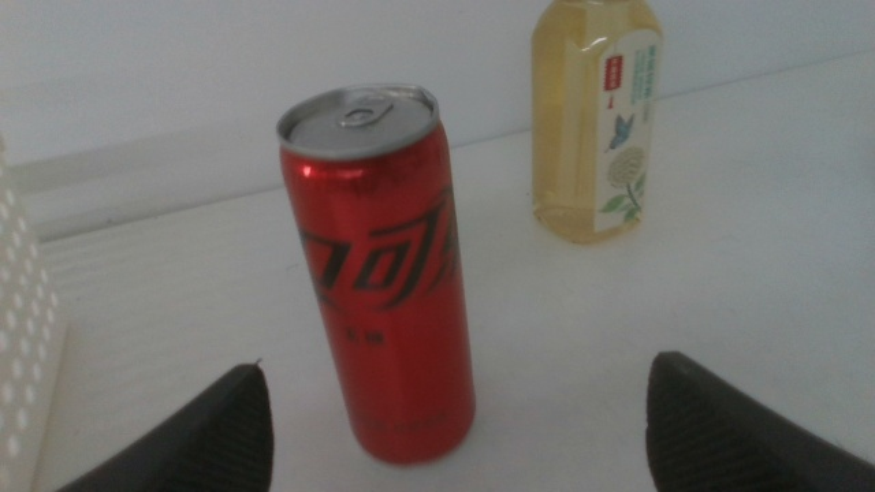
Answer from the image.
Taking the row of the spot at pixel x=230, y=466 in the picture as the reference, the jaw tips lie above it.
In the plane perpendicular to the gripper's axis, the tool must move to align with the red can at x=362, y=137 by 3 cm to the left and 4 cm up.
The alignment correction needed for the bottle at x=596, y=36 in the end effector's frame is 8 cm to the right and 6 cm up.
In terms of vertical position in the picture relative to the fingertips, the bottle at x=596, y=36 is further up.
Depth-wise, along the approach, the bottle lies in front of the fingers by 22 cm.
